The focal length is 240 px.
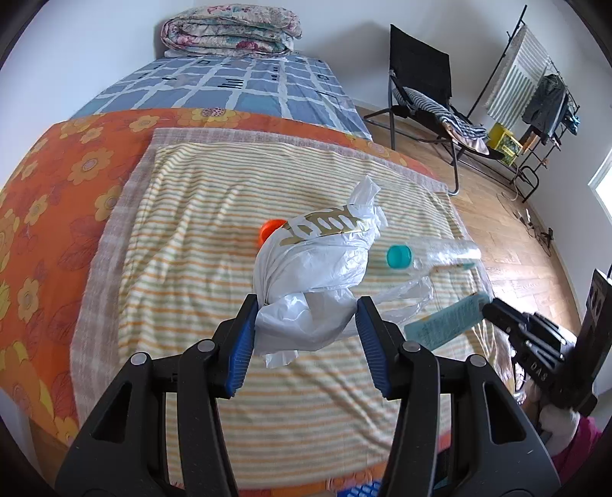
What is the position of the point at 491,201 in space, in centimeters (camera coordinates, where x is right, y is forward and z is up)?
(144.9, 141.4, 31.2)

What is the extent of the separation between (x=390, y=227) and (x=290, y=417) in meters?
0.299

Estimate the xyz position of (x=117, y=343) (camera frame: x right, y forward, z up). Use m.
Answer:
(-0.184, 0.158, -0.100)

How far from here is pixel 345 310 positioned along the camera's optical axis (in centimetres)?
10.6

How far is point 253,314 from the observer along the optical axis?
0.327 ft

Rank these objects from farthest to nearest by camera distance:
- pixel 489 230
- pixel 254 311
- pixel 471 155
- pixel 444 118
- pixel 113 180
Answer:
pixel 471 155 → pixel 489 230 → pixel 444 118 → pixel 113 180 → pixel 254 311

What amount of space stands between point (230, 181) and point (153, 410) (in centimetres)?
30.3

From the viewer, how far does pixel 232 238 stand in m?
0.263

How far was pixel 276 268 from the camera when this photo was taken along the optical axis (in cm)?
11.3

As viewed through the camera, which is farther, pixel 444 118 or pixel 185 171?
pixel 444 118

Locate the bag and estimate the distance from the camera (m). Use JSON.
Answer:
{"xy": [318, 268], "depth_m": 0.114}

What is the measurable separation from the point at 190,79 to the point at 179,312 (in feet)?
2.659

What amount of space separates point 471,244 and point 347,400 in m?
0.308

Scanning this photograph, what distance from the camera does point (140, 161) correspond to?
0.294 metres

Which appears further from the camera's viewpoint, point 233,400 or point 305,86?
point 305,86

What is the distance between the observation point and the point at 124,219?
0.772ft

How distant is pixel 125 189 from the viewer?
0.259m

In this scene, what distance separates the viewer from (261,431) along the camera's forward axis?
16.0 cm

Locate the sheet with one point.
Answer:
(57, 172)
